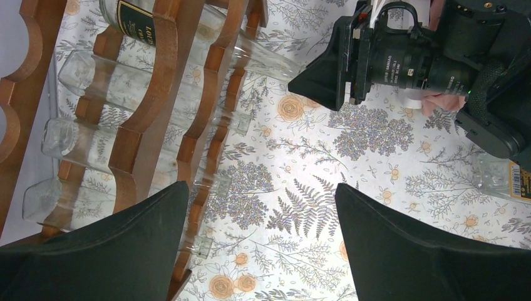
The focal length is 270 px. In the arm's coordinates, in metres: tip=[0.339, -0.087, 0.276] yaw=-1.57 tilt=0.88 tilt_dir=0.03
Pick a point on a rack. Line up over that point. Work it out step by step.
Rack: pixel (137, 147)
Where the gripper would land: (271, 166)
Offset right in the image ≈ -0.082 m
Offset up in the image ≈ 0.023 m
Image right, in the arm's axes = (cos(yaw), sin(yaw)) = (cos(-1.57), sin(-1.57)) = (0.001, -1.000)
Image up, in the arm's axes = (-sin(yaw), cos(yaw)) = (1.000, 0.001)
Move = offset right × image right + offset up × image up = -0.082 × (0.001, -1.000) + 0.023 × (1.000, 0.001) = (0.023, 0.082) m
New position = tip + move = (0.339, -0.087) + (0.023, 0.082) = (0.362, -0.005) m
Length of the move = √(0.023² + 0.082²) = 0.085 m
Lined up before the move (within 0.02 m)? 0.085 ≥ 0.02, so no
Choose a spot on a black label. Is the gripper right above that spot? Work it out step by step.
Black label: pixel (135, 18)
Where the gripper would land: (271, 166)
Offset right in the image ≈ -0.166 m
Offset up in the image ≈ 0.185 m
Image right, in the arm's axes = (cos(yaw), sin(yaw)) = (cos(-1.57), sin(-1.57)) = (0.001, -1.000)
Image up, in the arm's axes = (-sin(yaw), cos(yaw)) = (1.000, 0.001)
Move = offset right × image right + offset up × image up = -0.166 × (0.001, -1.000) + 0.185 × (1.000, 0.001) = (0.185, 0.166) m
New position = tip + move = (0.339, -0.087) + (0.185, 0.166) = (0.524, 0.079) m
Length of the move = √(0.185² + 0.166²) = 0.249 m
Lined up (within 0.02 m)? 0.249 ≥ 0.02, so no
